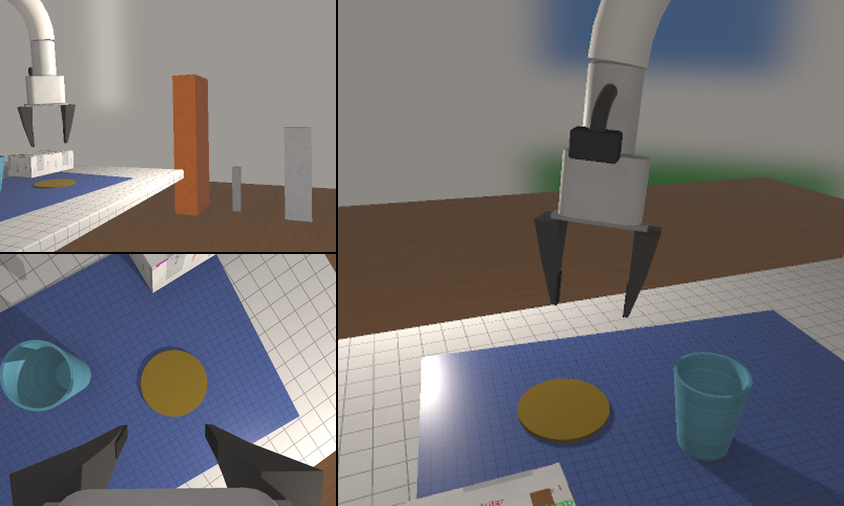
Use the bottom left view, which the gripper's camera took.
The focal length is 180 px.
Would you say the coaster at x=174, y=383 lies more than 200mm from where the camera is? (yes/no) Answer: Yes
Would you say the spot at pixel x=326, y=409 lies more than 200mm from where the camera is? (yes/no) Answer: Yes
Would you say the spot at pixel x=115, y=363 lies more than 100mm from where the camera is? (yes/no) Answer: Yes
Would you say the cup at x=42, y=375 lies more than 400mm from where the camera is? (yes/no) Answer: No
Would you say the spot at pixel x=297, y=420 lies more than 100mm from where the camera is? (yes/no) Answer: Yes
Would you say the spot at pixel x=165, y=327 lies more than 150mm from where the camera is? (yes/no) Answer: Yes
